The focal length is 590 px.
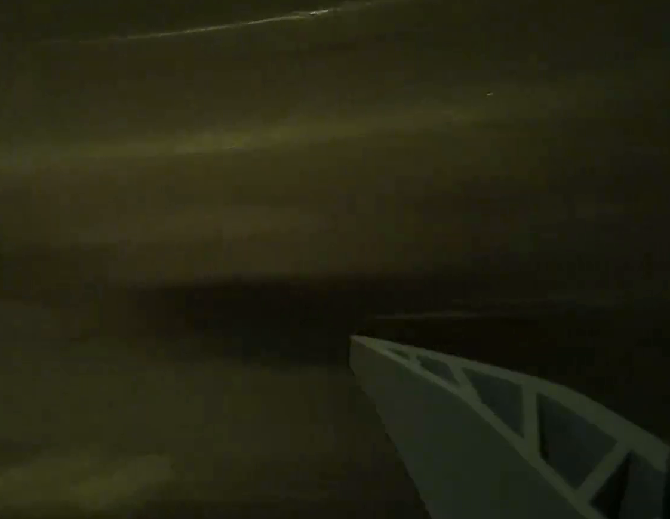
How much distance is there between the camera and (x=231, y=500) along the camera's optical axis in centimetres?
19.6

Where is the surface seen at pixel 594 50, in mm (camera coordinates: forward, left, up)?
(156, -68, 52)

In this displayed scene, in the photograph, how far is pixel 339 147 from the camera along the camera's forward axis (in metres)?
0.178

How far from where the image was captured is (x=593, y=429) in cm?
8.4

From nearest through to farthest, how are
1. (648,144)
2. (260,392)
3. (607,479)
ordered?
(607,479)
(648,144)
(260,392)

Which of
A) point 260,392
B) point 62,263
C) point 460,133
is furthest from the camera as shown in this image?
point 62,263

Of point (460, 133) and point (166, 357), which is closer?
point (460, 133)

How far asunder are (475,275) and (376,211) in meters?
0.032

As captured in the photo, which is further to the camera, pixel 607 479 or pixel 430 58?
pixel 430 58

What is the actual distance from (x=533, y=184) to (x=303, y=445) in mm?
99

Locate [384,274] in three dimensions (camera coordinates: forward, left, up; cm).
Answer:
(17.7, -1.5, -0.4)

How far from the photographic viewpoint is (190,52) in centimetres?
19.1

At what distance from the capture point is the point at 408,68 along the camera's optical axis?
170mm

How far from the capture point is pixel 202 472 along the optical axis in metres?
0.199

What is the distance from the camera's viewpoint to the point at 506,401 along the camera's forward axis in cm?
9.3

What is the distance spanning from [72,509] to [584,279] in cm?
19.8

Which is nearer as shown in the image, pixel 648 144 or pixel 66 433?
pixel 648 144

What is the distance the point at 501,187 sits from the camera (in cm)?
16.6

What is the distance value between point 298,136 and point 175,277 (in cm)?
6.5

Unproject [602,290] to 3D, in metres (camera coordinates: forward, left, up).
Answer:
(0.148, -0.062, -0.008)

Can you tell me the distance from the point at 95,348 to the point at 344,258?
10.3 centimetres

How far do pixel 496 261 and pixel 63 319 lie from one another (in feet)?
0.511

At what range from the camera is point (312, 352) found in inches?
7.19
